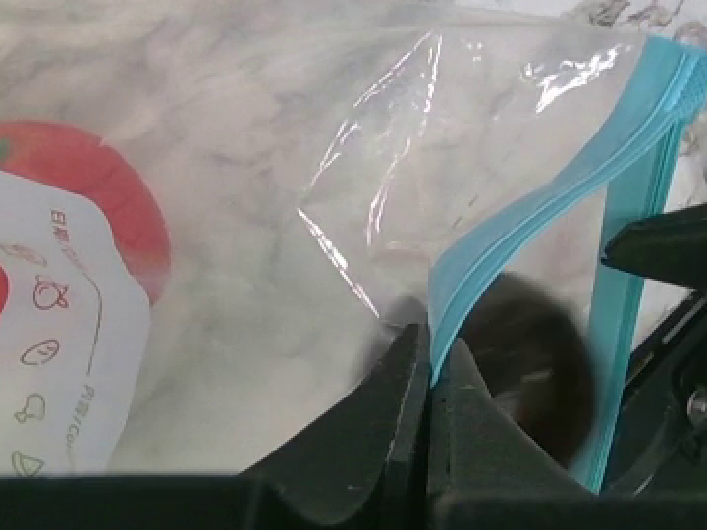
Okay, the spot at x=505, y=444 versus the spot at x=509, y=128: which one's closer to the camera?
1: the spot at x=509, y=128
2: the spot at x=505, y=444
-> 2
Okay, the spot at x=543, y=489 versus the spot at x=175, y=152: which one's closer to the camera?
1: the spot at x=175, y=152
2: the spot at x=543, y=489
-> 2
Okay, the spot at x=128, y=99 versus the spot at x=660, y=424: which one's closer to the camera?
1: the spot at x=128, y=99
2: the spot at x=660, y=424
-> 1
Work out how far the spot at x=356, y=218 is from the camera's viewpoint.
1: 0.201 m
2: 0.696 m
3: 0.374 m
4: 1.294 m
-> 3
If you measured straight from the spot at x=356, y=218 to the spot at x=505, y=444 with a ruler, what would you get?
1: 0.168 m
2: 0.500 m
3: 0.290 m
4: 0.098 m
-> 3
need distance the spot at x=509, y=128 to the spot at x=175, y=152
1: 0.385 m
2: 0.180 m
-> 2
